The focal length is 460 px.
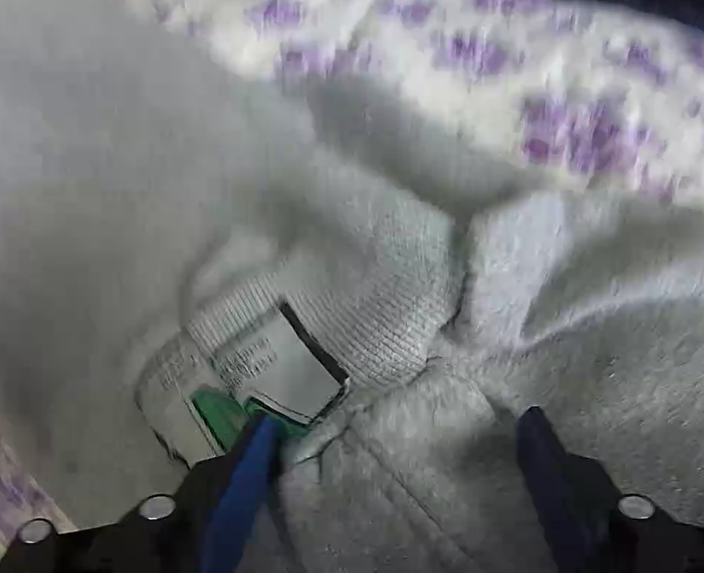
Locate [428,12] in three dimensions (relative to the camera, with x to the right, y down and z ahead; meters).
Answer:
(0.048, -0.192, 0.274)

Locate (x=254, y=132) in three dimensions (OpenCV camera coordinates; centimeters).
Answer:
(-4.4, -6.8, 19.2)

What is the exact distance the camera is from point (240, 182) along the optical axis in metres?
0.176

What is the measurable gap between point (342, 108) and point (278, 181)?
0.054 meters

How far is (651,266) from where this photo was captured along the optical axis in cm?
11.7

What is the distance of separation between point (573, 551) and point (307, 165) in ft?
0.504

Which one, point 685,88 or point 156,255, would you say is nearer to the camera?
point 156,255

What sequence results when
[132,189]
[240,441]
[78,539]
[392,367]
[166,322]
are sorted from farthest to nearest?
1. [132,189]
2. [166,322]
3. [392,367]
4. [240,441]
5. [78,539]

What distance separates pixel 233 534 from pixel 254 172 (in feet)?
0.447

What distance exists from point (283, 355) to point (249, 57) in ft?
0.749

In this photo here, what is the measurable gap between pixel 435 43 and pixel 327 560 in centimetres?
27.4

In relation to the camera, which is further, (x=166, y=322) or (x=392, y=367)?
(x=166, y=322)

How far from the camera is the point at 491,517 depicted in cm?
9.9

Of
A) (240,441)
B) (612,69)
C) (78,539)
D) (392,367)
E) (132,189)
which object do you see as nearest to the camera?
(78,539)

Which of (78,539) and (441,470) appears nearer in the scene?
(78,539)

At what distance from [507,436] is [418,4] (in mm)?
298

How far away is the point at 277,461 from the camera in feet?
0.376

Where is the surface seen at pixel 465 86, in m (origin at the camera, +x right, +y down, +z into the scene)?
(0.059, -0.110, 0.226)

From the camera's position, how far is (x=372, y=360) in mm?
123

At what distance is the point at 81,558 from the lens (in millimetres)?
65

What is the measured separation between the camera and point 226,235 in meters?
0.162

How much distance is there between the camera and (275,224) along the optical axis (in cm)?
15.9

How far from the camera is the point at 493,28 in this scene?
254mm
